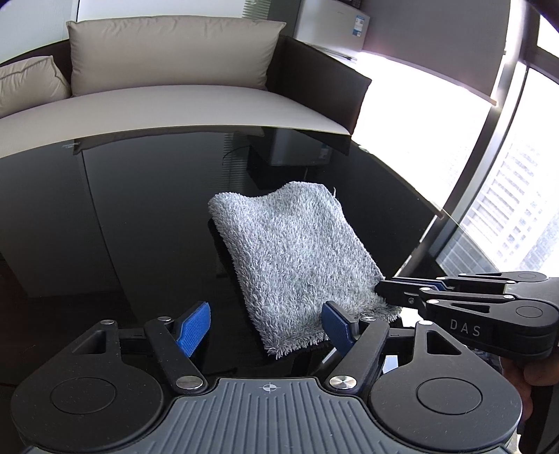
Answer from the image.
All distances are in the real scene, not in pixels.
point-to-point distance the spot at (169, 299)–the spot at (382, 296): 6.7 inches
depth reading for the spot at (252, 80): 40.0 inches
distance camera to the spot at (211, 249): 9.0 inches
depth to the spot at (169, 299): 7.2 inches
closer one (the spot at (329, 159), the spot at (308, 221)): the spot at (308, 221)
camera-nearest of the spot at (125, 310) and the spot at (382, 296): the spot at (125, 310)
